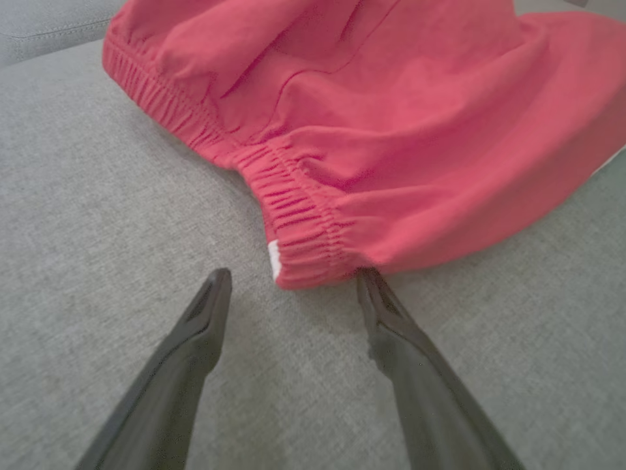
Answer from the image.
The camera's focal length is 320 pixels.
The camera is separated from pixel (520,418) by 9.9 centimetres.
The depth of pixel (392,59) is 14.4 centimetres.
The additional distance from the camera to pixel (532,224), beyond pixel (465,250), is 2.1 centimetres.
Measured point to point, pixel (520,418) and pixel (398,156) are 9.6 centimetres apart.
